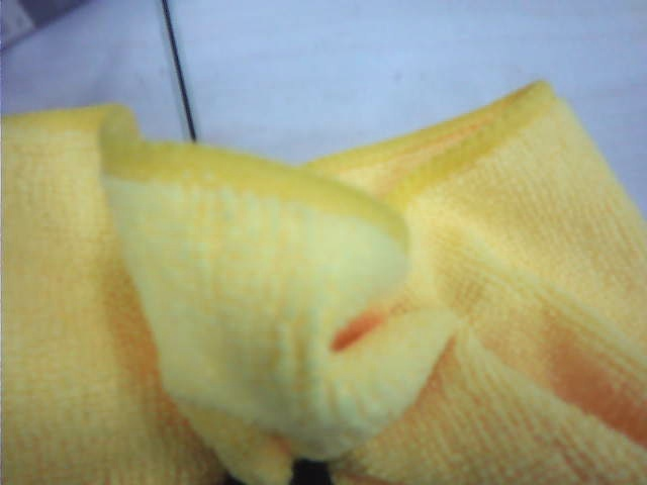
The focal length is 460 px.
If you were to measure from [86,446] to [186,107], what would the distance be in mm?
83

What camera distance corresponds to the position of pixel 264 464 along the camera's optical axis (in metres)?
0.081

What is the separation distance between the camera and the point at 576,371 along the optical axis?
0.354 feet

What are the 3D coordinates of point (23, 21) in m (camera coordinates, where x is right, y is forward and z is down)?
(-0.077, 0.114, -0.055)

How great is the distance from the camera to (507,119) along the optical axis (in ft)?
0.396

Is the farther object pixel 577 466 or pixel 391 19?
pixel 391 19

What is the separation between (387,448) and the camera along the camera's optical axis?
0.299 feet

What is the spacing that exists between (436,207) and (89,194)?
81 millimetres

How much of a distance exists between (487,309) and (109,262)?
8.7cm

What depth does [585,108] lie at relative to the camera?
13.3cm

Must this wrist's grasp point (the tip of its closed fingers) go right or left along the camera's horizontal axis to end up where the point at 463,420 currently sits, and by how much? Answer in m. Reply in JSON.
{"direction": "right", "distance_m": 0.036}

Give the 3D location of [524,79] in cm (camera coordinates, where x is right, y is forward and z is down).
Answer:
(5.5, 13.3, -4.7)

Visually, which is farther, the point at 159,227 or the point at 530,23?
the point at 530,23

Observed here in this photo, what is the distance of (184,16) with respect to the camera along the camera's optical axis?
0.413 feet

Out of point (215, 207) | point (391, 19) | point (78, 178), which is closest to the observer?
point (215, 207)

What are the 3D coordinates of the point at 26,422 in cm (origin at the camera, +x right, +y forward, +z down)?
(-6.0, 9.0, 3.5)

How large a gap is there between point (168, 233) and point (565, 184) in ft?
0.317

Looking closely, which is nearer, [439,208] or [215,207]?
[215,207]

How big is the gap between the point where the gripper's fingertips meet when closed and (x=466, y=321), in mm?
48

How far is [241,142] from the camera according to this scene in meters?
0.120

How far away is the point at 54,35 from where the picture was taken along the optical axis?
0.120 metres

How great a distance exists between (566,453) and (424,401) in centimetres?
2.9

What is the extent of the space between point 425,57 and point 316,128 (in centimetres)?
3.9

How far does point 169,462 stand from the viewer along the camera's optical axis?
9.4cm

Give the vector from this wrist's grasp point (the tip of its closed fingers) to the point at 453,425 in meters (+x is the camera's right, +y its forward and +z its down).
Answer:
(0.034, 0.000, 0.000)

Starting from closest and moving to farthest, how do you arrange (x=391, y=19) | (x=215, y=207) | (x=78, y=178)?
(x=215, y=207), (x=78, y=178), (x=391, y=19)
